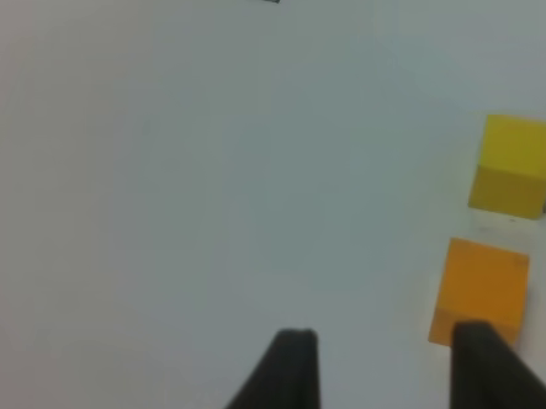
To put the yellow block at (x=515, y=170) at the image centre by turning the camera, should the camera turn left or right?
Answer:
Right.
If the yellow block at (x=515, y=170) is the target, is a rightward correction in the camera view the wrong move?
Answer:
No.
